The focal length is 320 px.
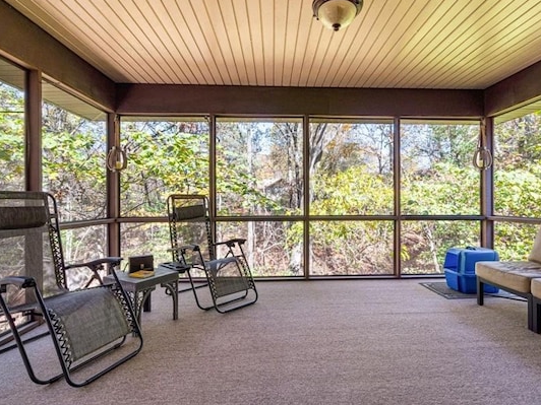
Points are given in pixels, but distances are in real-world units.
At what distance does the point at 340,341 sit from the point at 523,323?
5.78ft

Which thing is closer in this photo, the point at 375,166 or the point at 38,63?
the point at 38,63

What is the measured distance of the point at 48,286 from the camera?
8.48 ft

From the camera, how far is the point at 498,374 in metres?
1.97

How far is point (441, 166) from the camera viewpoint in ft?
15.0

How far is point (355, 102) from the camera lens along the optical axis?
4.49 metres

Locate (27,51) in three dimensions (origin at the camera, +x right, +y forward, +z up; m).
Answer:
(-2.13, 2.92, 1.34)

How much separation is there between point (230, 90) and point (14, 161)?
102 inches

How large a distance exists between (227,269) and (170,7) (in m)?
2.59

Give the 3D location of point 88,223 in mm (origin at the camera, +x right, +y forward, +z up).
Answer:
(-2160, 3930, -254)

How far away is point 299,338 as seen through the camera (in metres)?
2.59

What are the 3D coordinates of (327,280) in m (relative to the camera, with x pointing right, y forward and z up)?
(0.83, 4.48, -1.12)

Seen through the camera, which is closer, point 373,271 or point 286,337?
point 286,337

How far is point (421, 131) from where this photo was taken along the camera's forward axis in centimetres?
459

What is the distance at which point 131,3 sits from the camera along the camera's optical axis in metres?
2.59

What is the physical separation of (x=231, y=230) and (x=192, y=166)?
3.50 ft

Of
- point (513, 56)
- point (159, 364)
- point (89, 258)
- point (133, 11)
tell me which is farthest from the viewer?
point (89, 258)

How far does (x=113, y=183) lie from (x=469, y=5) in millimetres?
4462

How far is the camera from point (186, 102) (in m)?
4.50

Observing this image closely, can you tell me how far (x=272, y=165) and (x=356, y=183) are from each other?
127 cm

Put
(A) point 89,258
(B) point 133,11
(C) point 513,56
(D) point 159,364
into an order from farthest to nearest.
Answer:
(A) point 89,258 → (C) point 513,56 → (B) point 133,11 → (D) point 159,364

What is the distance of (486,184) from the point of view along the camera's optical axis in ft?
14.6
